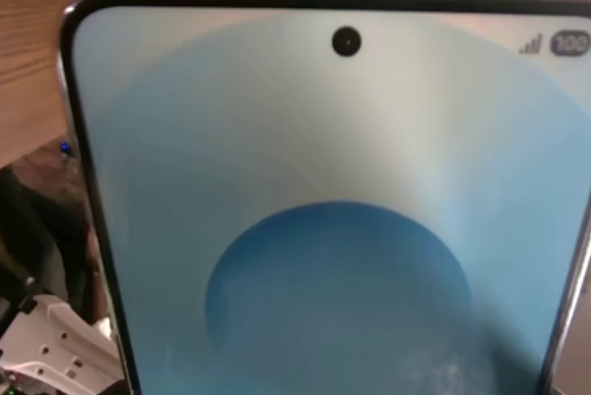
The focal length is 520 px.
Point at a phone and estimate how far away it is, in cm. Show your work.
Position in the image: (350, 146)
Edges: (102, 250), (588, 250)
Size in pixels = 588 - 102 = 486 px
Actual size ≈ 6.9 cm
Depth = focal length * actual size / size in pixels = 520 * 6.9 / 486 = 7.4 cm
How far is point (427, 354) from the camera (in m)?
0.081
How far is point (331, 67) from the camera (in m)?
0.063
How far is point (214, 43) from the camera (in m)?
0.063
